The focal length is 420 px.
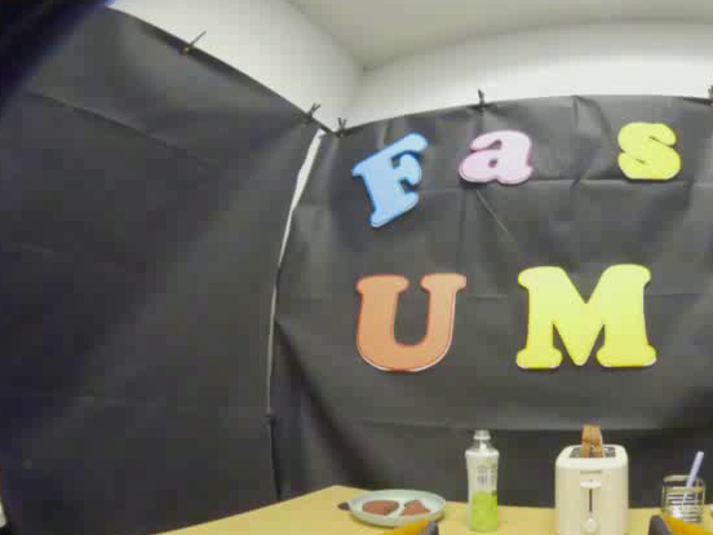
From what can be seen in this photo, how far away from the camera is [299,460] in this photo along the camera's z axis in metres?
1.116

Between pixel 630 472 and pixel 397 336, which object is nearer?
pixel 630 472

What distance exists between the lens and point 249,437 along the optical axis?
1.138 metres

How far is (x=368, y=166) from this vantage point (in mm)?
1473

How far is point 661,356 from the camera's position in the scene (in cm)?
72.1

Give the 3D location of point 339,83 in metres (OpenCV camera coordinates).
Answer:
(-0.230, -1.150, 2.097)

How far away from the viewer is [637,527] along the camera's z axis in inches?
18.23

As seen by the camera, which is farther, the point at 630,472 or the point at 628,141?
the point at 628,141

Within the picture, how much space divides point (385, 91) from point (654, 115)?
1.383 meters

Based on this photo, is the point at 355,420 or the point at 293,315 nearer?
the point at 355,420

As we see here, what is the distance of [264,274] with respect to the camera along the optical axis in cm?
136.2

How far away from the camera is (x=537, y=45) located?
1.672m

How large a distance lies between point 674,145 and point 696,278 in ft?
1.672

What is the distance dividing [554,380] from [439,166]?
847 mm

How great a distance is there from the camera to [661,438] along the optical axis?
0.644 metres

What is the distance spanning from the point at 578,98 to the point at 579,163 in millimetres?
357

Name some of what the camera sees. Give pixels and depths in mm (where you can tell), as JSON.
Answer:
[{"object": "straw", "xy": [696, 467], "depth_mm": 481}, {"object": "plate", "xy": [397, 508], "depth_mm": 692}, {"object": "cream toaster", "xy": [590, 493], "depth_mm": 480}, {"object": "clear bottle", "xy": [482, 481]}]

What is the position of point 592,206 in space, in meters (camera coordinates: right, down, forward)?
(0.599, -0.211, 0.971)
